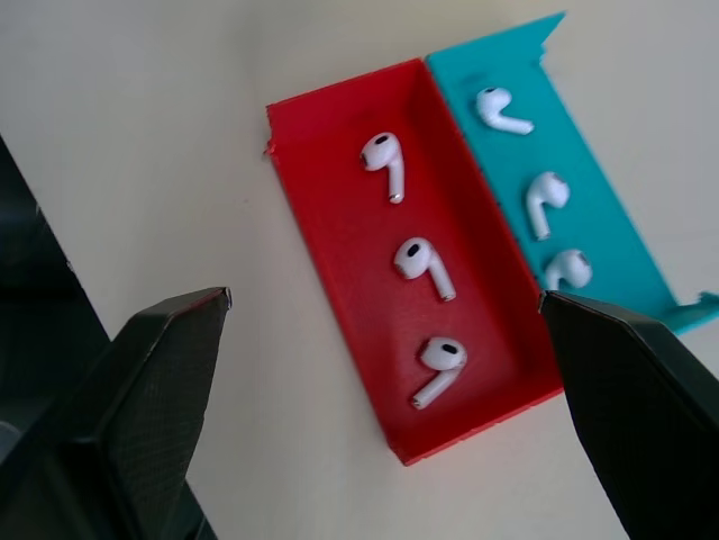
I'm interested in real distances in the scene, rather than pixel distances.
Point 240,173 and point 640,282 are 21 centimeters apart.
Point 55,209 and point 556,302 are 23 centimeters apart.
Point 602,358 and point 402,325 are 13 centimeters apart.
